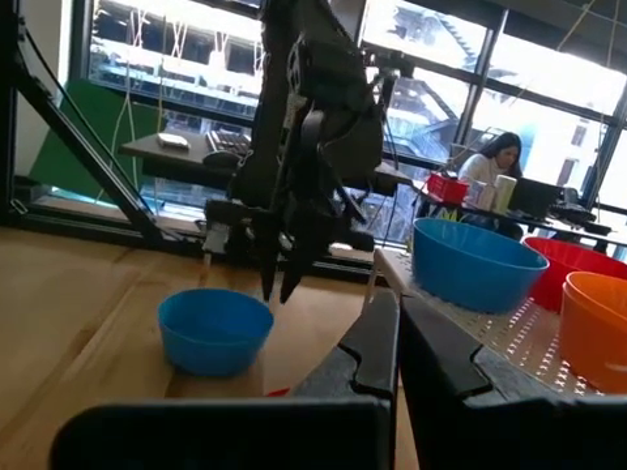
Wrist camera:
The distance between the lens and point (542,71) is 329.1 cm.
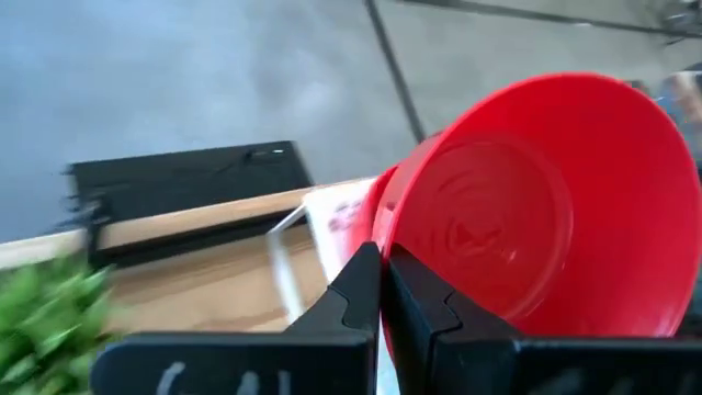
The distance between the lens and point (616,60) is 305.2 cm.
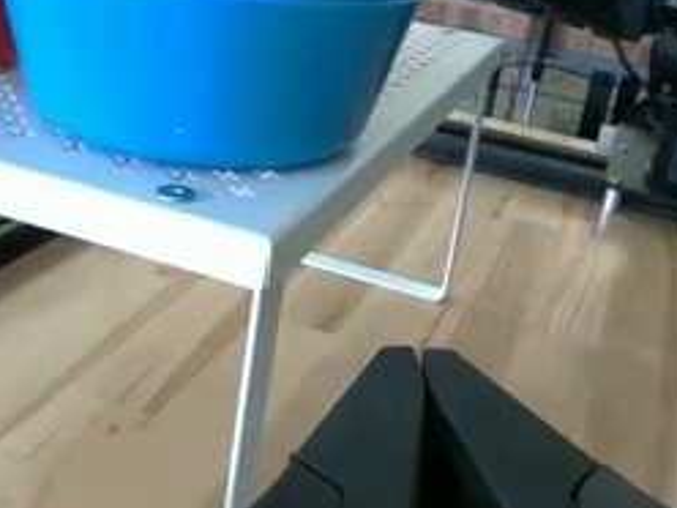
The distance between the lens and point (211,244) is 20.8 cm.
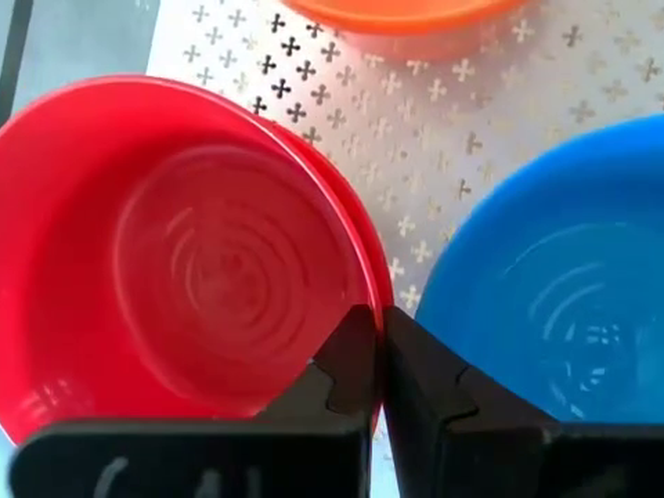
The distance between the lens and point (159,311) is 15.2 cm.
